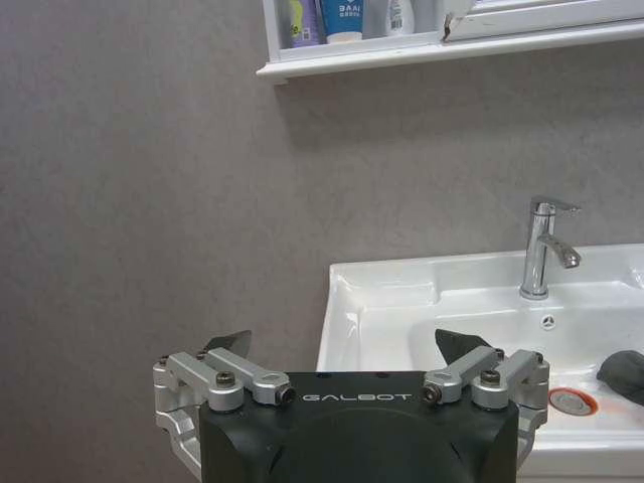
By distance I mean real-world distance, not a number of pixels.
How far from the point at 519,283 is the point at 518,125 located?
309 mm

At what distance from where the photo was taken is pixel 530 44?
0.597m

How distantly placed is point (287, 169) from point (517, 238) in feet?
1.610

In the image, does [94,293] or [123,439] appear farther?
[123,439]

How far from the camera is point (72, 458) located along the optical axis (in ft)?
3.570

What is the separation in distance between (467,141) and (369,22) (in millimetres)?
280

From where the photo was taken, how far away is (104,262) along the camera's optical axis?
35.29 inches

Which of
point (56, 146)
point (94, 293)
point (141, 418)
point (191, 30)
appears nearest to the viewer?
point (191, 30)

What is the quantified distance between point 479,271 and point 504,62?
39.4cm

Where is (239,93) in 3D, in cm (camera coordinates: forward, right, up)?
(76.4, -16.2, 29.8)

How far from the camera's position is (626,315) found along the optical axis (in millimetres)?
705

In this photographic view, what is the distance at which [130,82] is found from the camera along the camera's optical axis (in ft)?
2.540

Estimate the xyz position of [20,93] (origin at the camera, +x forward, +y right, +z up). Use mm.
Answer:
(798, -616, 313)

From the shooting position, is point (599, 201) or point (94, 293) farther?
point (94, 293)

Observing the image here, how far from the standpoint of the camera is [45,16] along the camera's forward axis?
2.466ft

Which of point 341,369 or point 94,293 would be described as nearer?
point 341,369

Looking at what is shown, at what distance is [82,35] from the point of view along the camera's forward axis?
0.756m

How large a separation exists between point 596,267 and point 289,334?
657mm

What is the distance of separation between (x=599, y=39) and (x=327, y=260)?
0.591 meters

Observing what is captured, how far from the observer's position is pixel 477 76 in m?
0.722

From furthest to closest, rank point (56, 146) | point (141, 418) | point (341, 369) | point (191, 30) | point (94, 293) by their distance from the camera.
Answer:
1. point (141, 418)
2. point (94, 293)
3. point (56, 146)
4. point (191, 30)
5. point (341, 369)

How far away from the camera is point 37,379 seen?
1.013m

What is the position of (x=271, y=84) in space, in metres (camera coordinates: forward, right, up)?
(0.753, -0.100, 0.311)
